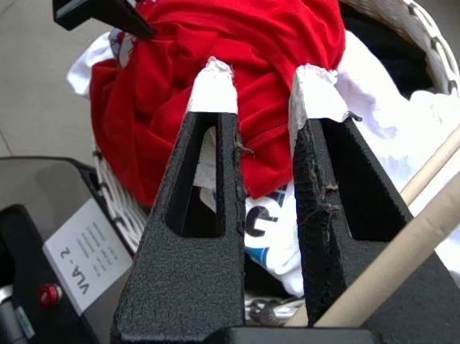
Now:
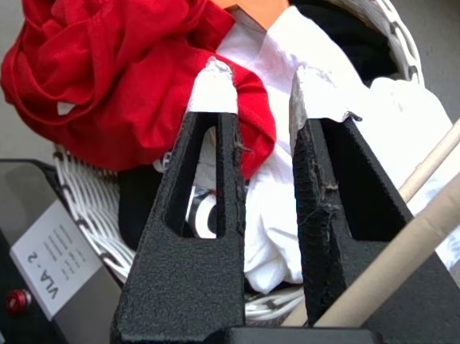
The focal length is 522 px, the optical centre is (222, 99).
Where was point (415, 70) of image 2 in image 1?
[454, 84]
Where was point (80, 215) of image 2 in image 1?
[117, 213]
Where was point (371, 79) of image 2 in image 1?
[410, 91]
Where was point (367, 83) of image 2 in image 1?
[406, 95]
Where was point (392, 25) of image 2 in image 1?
[433, 40]
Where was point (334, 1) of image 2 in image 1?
[373, 15]
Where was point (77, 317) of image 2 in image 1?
[107, 313]
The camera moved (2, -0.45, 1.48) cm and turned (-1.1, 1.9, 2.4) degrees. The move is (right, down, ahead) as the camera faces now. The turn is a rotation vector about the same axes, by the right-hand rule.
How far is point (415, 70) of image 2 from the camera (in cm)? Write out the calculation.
Match in image 1: (454, 84)
Lens distortion: small
Corrected for the turn = (454, 84) rotated by (1.1, -1.9, -2.4) degrees = (433, 65)
Shift in x = 433 - 415 = 18 px
Pixels from centre = 433 - 222 = 211 px
Depth = (focal length × move right - pixels from centre × move ahead) / shift = (522 × 2 - 211 × 1.48) / 18 = (1044 - 312.28) / 18 = 731.72 / 18 = 40.7 cm
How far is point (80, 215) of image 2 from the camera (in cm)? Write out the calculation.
Match in image 1: (117, 213)
Lens distortion: small
Corrected for the turn = (117, 213) rotated by (1.1, -1.9, -2.4) degrees = (104, 208)
Shift in x = 104 - 80 = 24 px
Pixels from centre = 104 - 222 = -118 px
Depth = (focal length × move right - pixels from centre × move ahead) / shift = (522 × 2 - (-118) × 1.48) / 24 = (1044 - (-174.64)) / 24 = 1218.64 / 24 = 50.8 cm
